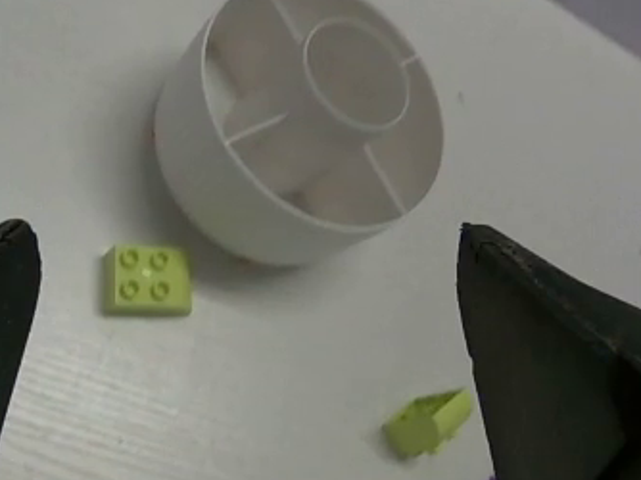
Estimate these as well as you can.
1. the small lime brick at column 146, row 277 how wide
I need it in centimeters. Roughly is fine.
About 4 centimeters.
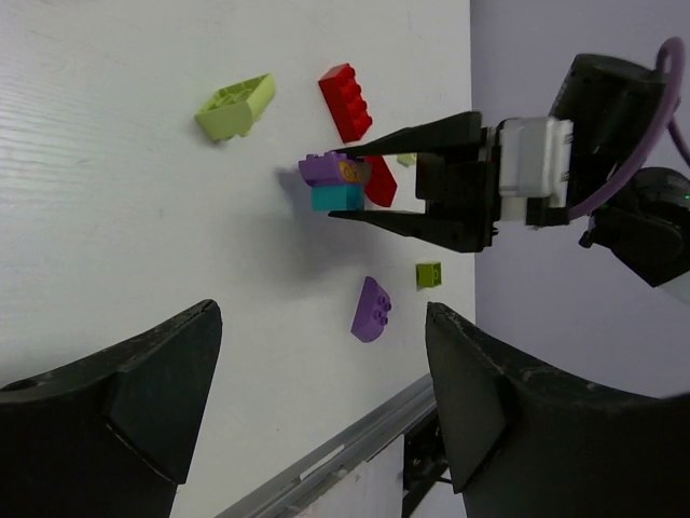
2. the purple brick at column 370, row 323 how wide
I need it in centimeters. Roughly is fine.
About 3 centimeters.
